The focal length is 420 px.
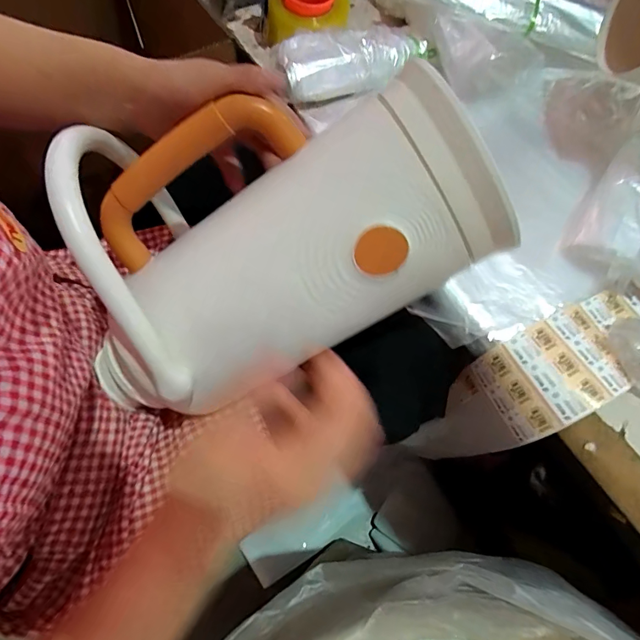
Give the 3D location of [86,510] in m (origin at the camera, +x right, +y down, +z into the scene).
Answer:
(-0.205, 0.168, 0.366)

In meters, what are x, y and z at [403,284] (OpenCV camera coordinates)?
(0.065, -0.027, 0.322)

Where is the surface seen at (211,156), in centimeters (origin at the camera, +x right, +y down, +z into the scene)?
(-10.6, -16.0, 40.8)

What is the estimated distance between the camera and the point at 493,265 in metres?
0.485

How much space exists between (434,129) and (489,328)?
0.253 metres

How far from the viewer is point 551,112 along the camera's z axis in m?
0.602

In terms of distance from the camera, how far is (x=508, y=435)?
47.0cm

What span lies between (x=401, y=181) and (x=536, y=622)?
44.2cm

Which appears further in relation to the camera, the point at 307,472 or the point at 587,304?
the point at 587,304

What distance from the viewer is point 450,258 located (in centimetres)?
30.3

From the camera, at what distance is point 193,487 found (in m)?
0.225

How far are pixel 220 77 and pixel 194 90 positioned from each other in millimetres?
25

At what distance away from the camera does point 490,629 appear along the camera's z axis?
409mm

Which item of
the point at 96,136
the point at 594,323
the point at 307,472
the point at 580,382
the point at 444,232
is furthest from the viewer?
the point at 594,323

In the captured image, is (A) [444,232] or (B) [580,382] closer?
(A) [444,232]

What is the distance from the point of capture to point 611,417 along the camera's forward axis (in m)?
0.418

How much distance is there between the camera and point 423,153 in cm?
27.8

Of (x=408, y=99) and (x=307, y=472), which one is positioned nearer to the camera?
(x=307, y=472)

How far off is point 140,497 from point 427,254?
336mm

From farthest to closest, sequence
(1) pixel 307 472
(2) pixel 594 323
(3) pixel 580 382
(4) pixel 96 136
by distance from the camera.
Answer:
(2) pixel 594 323
(3) pixel 580 382
(4) pixel 96 136
(1) pixel 307 472

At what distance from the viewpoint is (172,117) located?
33.4 cm

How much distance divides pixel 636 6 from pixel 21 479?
0.802m

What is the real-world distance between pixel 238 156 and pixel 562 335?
0.387m
